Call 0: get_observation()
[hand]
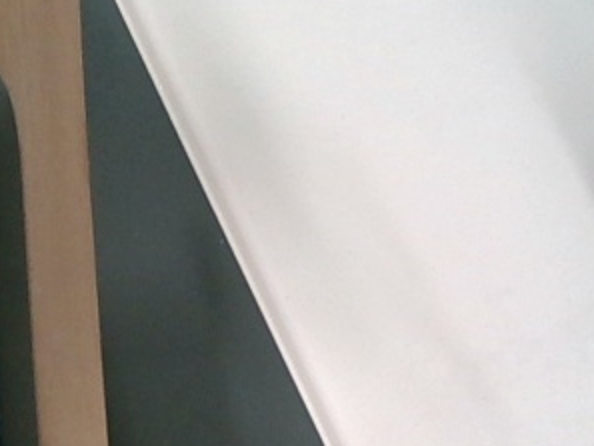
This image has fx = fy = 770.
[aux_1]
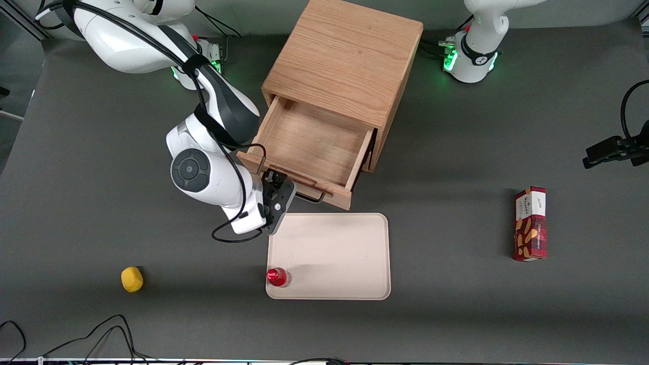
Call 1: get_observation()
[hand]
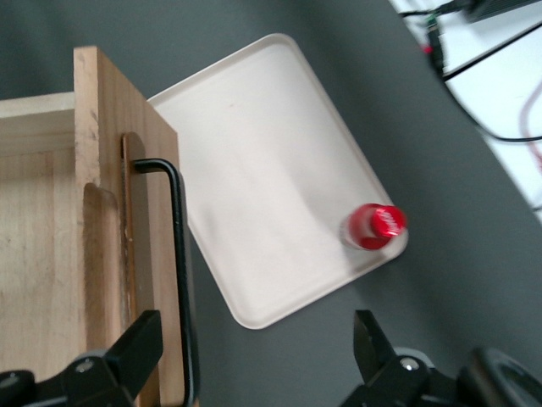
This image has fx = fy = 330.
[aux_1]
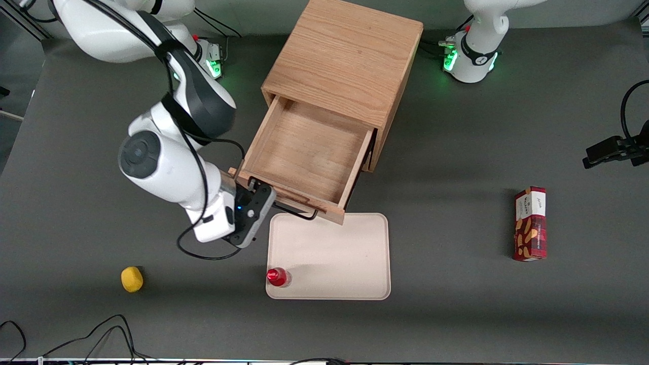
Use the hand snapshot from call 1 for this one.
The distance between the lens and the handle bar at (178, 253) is 18.3 cm.
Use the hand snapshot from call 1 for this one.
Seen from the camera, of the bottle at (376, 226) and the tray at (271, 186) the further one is the tray.
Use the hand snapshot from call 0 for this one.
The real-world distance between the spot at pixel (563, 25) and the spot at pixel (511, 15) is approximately 2.4 cm.
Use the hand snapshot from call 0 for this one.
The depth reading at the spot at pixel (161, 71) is 41.1 cm.
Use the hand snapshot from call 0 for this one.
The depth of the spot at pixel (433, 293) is 37.1 cm.
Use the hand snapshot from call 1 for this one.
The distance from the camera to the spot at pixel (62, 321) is 23.9 cm.
